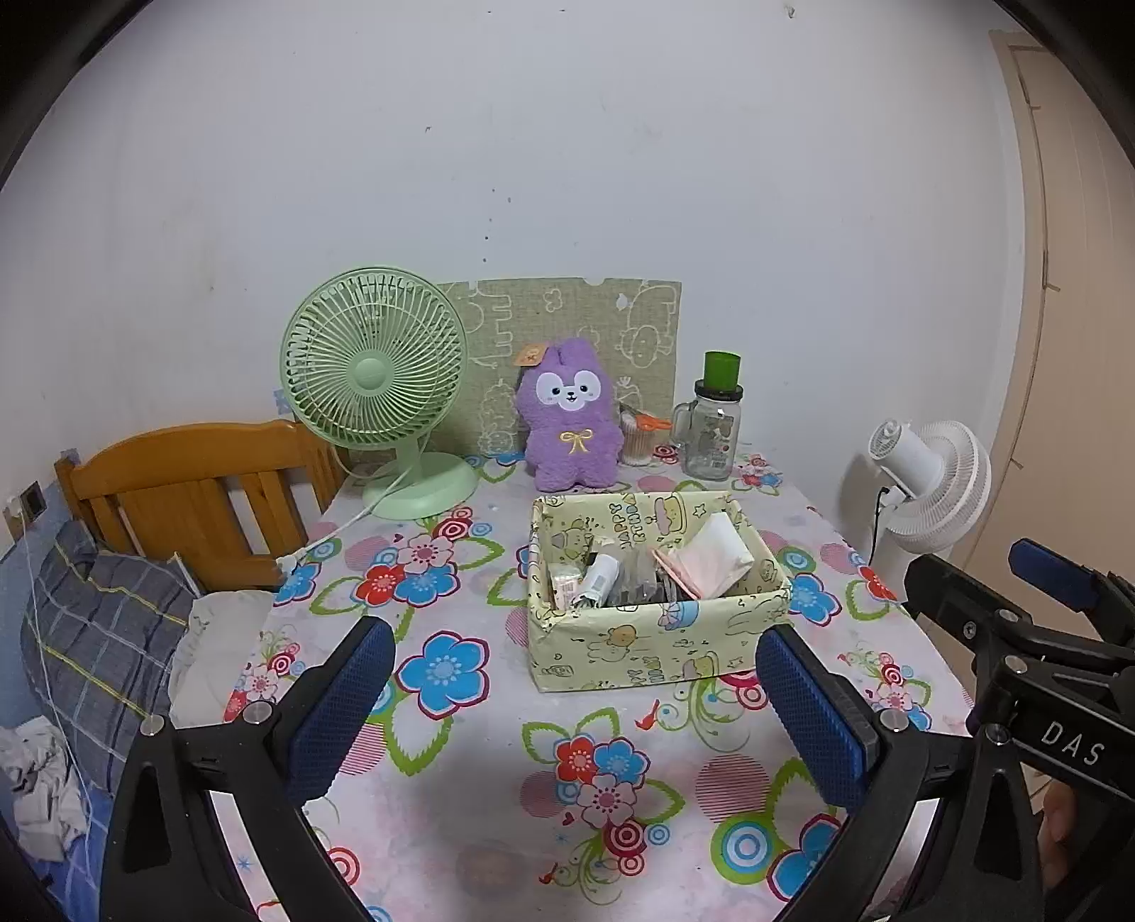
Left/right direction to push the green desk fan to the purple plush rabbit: right.
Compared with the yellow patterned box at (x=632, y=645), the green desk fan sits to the left in the photo.
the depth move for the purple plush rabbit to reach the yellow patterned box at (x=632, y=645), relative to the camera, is closer
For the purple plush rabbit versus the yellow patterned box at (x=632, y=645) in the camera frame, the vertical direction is up.
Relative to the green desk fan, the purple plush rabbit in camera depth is farther.
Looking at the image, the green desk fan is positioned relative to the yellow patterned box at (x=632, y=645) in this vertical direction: up.
